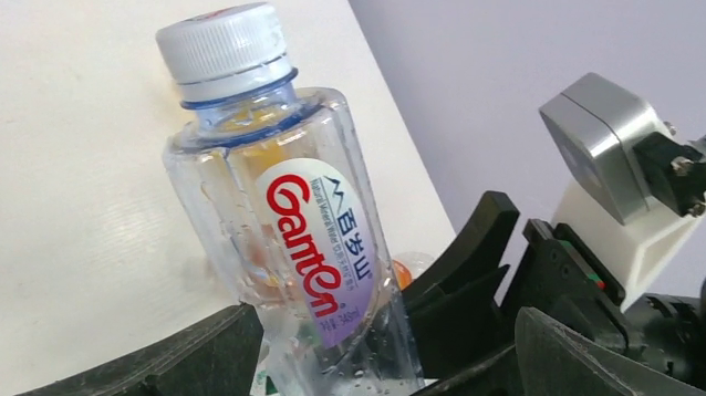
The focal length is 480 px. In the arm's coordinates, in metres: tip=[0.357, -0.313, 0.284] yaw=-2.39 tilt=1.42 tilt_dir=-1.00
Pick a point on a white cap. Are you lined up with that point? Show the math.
White cap: at (222, 49)
Going straight down, the gripper lands at: (342, 326)
Gap right in the picture ~ -0.070 m
Gap up in the picture ~ 0.048 m
Picture right, in the arm's axes = (cos(yaw), sin(yaw)) = (cos(-2.39), sin(-2.39)) = (-0.731, -0.683)
Picture up, in the arm's axes = (-sin(yaw), cos(yaw)) = (0.683, -0.731)
Move = gap right * picture right + gap up * picture up = -0.070 * (-0.731, -0.683) + 0.048 * (0.683, -0.731) = (0.084, 0.013) m
New position = tip + move = (0.357, -0.313) + (0.084, 0.013) = (0.441, -0.300) m
Length of the move = sqrt(0.084**2 + 0.013**2) = 0.085 m
Lined up (within 0.02 m)? 0.085 >= 0.02, so no
